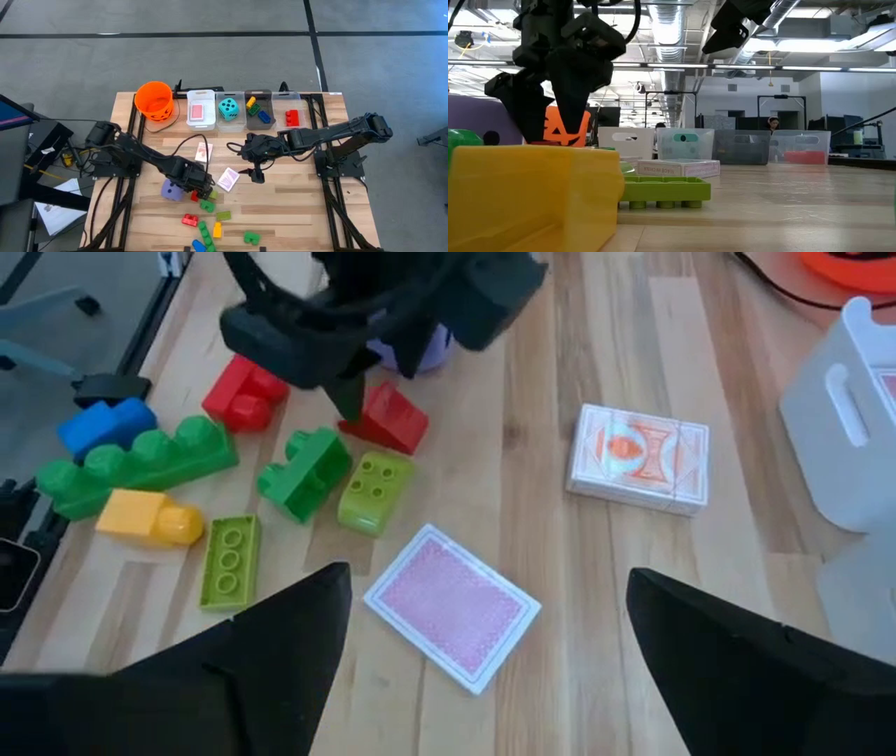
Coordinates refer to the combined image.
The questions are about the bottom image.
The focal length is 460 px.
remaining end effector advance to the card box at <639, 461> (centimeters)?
21.2 cm
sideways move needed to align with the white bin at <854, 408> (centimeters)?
Right 24.1 cm
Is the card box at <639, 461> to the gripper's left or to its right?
Right
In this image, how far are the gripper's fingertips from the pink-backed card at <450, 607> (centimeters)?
17.6 cm
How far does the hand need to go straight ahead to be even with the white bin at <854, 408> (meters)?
0.187 m
